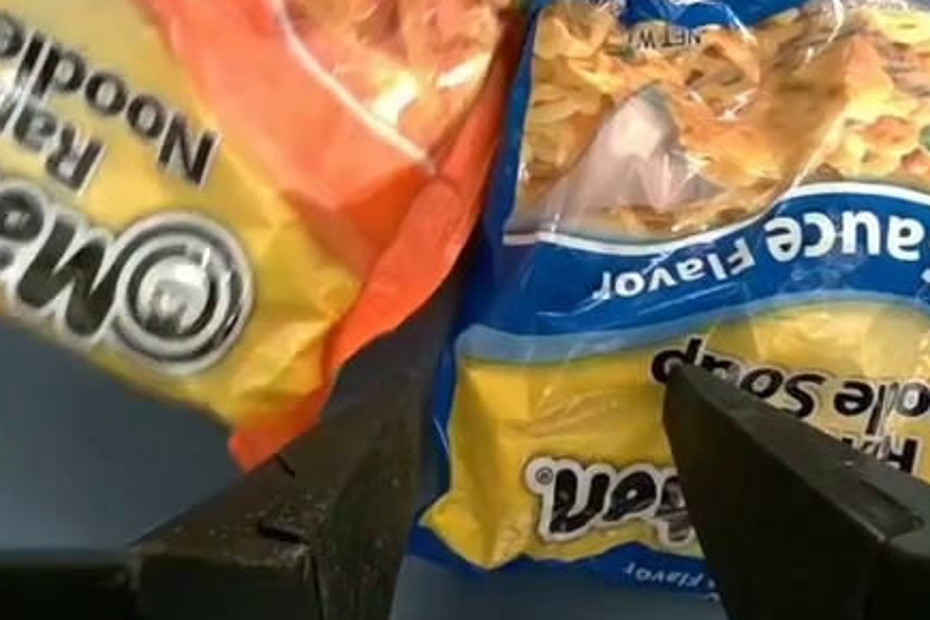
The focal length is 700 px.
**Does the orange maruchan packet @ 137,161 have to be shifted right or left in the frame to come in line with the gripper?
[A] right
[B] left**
A

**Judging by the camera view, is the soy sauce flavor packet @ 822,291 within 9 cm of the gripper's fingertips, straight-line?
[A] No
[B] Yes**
B

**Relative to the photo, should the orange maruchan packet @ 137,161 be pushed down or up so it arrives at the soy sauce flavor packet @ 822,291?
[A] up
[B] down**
B

